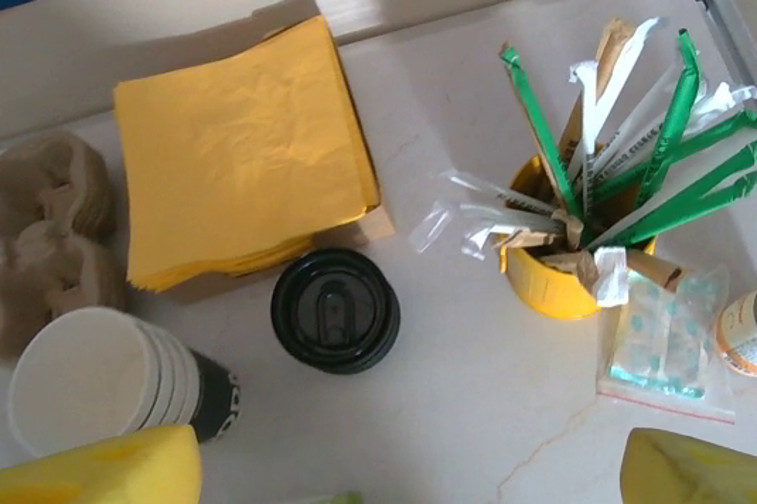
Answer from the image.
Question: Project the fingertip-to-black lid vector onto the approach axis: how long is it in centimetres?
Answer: 28.8 centimetres.

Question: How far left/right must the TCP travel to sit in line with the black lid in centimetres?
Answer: Left by 5.5 centimetres.

